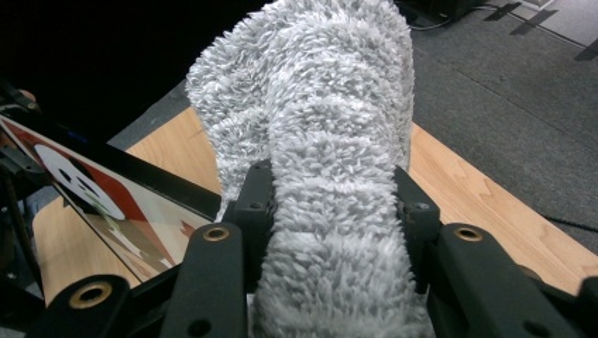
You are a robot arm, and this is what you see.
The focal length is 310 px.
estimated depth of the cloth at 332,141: 9 centimeters
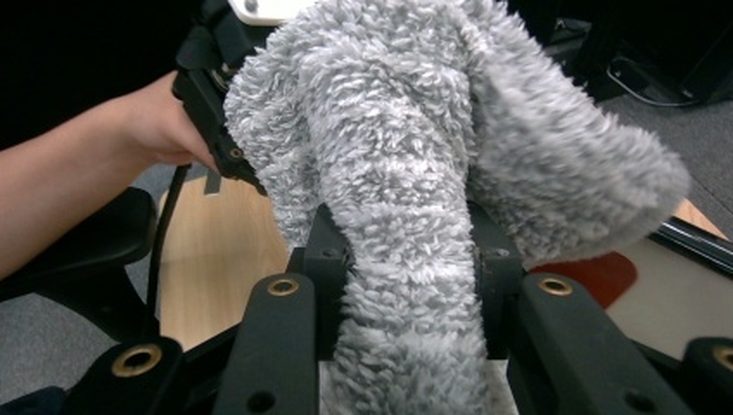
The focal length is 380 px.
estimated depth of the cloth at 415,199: 8 centimeters
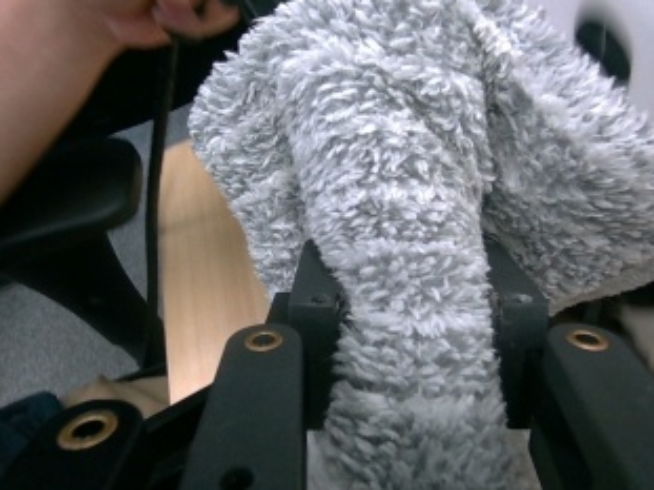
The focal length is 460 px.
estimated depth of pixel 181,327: 39 centimeters
